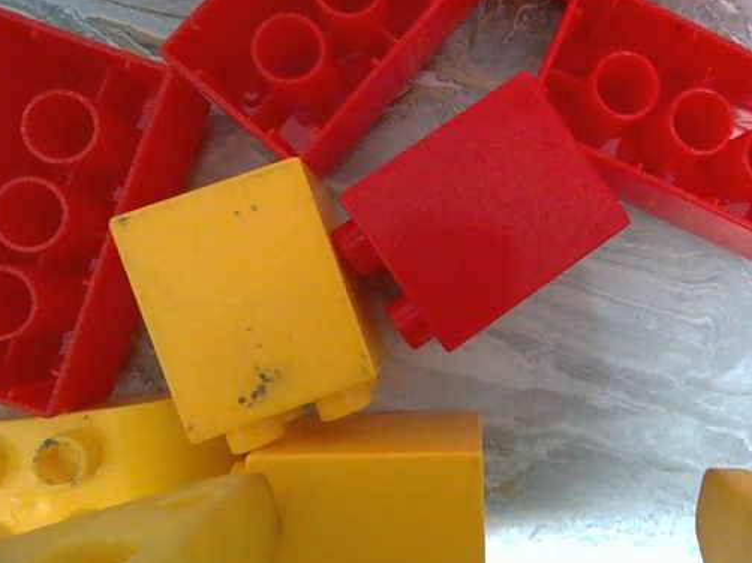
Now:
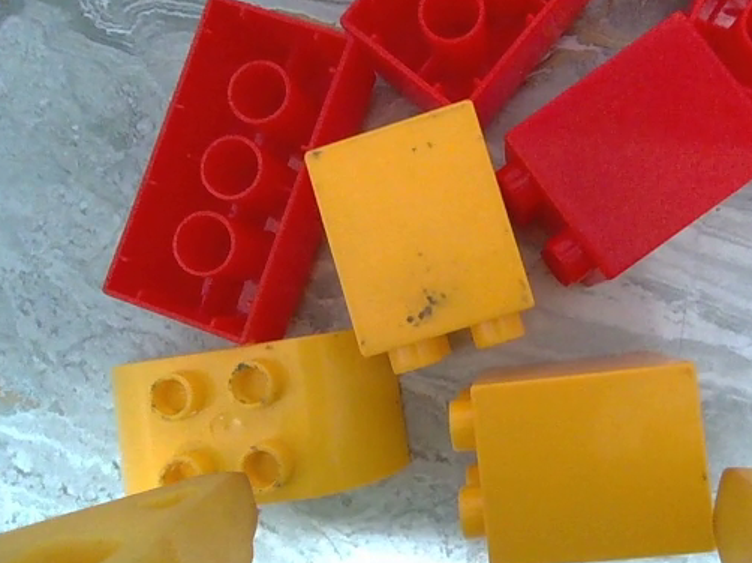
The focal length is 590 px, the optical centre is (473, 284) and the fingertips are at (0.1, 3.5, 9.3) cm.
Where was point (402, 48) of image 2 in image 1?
[234, 83]
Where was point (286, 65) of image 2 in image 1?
[94, 95]
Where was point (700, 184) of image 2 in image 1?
[540, 257]
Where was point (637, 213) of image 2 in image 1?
[477, 284]
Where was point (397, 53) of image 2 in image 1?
[226, 91]
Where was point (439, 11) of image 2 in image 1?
[275, 47]
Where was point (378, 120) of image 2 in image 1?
[215, 154]
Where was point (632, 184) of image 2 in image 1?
[473, 255]
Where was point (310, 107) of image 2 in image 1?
[127, 143]
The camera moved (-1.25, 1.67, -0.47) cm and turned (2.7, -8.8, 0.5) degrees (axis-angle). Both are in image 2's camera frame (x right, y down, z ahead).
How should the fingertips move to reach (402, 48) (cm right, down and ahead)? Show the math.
In image 1: (234, 83)
Lens distortion: small
Corrected for the turn = (234, 83) rotated by (-2.7, 8.8, -0.5) degrees = (335, 124)
Parallax in y = 124 - 48 = 76 px
Pixels from centre = 124 - 284 = -160 px
Depth = (focal length * move down - pixels from centre * move ahead) / parallax = (590 * 1.67 - (-160) * (-0.47)) / 76 = (985.3 - 75.2) / 76 = 910.1 / 76 = 12.0 cm
Right of the camera = (x - centre x) * depth / focal length = (402 - 473) * 12.0 / 590 = -1.4 cm
Down from the camera = (y - centre y) * depth / focal length = (48 - 284) * 12.0 / 590 = -4.8 cm
Offset = (right, down, depth) - fingertips = (-1.4, -4.8, 12.0) - (0.1, 3.5, 9.3) = (-1.5, -8.3, 2.7) cm
If I closed now, would that point be between the fingertips? no
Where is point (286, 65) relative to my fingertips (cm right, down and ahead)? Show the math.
In image 1: (94, 95)
Lens distortion: small
Corrected for the turn = (94, 95) rotated by (-2.7, 8.8, -0.5) degrees = (214, 141)
Parallax in y = 141 - 65 = 76 px
Pixels from centre = 141 - 284 = -143 px
Depth = (focal length * move down - pixels from centre * move ahead) / parallax = (590 * 1.67 - (-143) * (-0.47)) / 76 = (985.3 - 67.21) / 76 = 918.09 / 76 = 12.1 cm
Right of the camera = (x - centre x) * depth / focal length = (286 - 473) * 12.1 / 590 = -3.8 cm
Down from the camera = (y - centre y) * depth / focal length = (65 - 284) * 12.1 / 590 = -4.5 cm
Offset = (right, down, depth) - fingertips = (-3.8, -4.5, 12.1) - (0.1, 3.5, 9.3) = (-3.9, -8.0, 2.8) cm
If I closed now, would that point be between the fingertips? no
